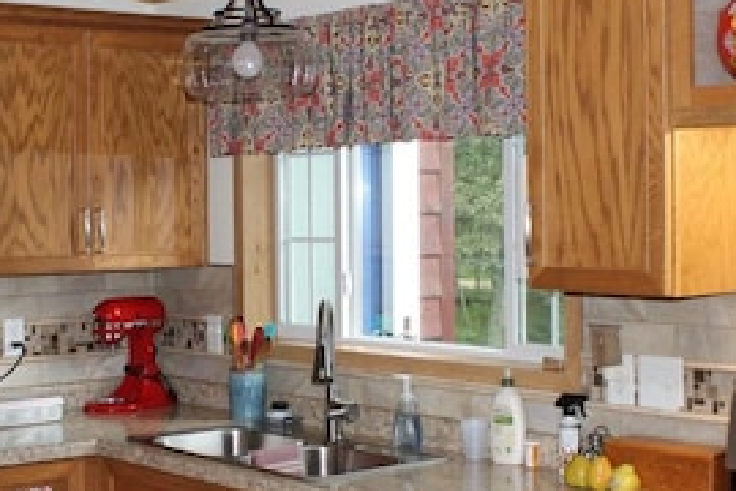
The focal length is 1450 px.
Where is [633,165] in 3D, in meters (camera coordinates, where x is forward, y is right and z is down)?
(3.10, 0.56, -0.17)

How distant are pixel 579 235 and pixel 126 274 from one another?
6.79ft

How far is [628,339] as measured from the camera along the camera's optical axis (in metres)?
3.50

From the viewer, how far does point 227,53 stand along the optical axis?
3.46m

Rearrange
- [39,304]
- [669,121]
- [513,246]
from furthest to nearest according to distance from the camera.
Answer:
[39,304] > [513,246] > [669,121]

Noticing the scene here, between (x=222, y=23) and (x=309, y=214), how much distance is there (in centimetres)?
98

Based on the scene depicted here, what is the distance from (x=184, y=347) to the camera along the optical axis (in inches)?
187

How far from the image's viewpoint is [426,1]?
3.82m

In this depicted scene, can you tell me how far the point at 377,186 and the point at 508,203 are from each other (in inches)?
21.5

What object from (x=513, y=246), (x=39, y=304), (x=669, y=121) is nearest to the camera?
(x=669, y=121)

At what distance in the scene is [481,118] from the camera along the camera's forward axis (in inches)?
145

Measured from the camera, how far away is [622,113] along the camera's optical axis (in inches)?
123

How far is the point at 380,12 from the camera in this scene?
3.95 metres

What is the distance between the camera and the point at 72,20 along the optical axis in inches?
169

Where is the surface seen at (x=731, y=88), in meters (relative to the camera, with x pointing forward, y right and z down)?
(2.94, 0.72, -0.31)

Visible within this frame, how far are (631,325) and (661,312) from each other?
3.5 inches

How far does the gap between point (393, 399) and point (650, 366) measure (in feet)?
2.83

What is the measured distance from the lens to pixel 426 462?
367cm

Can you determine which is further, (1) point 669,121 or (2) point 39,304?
(2) point 39,304

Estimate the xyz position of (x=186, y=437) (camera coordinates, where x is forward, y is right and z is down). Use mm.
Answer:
(4146, -524, 555)

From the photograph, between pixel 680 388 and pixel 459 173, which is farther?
pixel 459 173

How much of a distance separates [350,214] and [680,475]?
1495 millimetres
